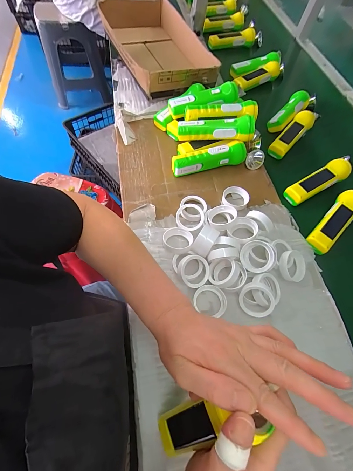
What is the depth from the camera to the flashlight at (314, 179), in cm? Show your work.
Edges: (285, 198), (350, 163)
Actual size across the view ≈ 15.7 cm
Apparent size = √((350 − 285)² + (198 − 163)²) = 74 px
Focal length ≈ 220 px
Distance = focal length × actual size ÷ apparent size = 220 × 15.7 ÷ 74 = 46.7 cm
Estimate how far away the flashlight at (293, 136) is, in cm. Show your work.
Edges: (312, 112), (270, 156)
Actual size across the view ≈ 14.7 cm
Apparent size = √((312 − 270)² + (156 − 112)²) = 61 px
Distance = focal length × actual size ÷ apparent size = 220 × 14.7 ÷ 61 = 53.0 cm
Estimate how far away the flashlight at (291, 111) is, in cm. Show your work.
Edges: (267, 130), (315, 95)
Actual size across the view ≈ 15.0 cm
Apparent size = √((315 − 267)² + (130 − 95)²) = 59 px
Distance = focal length × actual size ÷ apparent size = 220 × 15.0 ÷ 59 = 55.9 cm
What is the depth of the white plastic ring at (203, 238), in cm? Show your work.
Edges: (212, 227), (196, 254)
Actual size across the view ≈ 5.3 cm
Apparent size = √((212 − 196)² + (254 − 227)²) = 31 px
Distance = focal length × actual size ÷ apparent size = 220 × 5.3 ÷ 31 = 37.6 cm
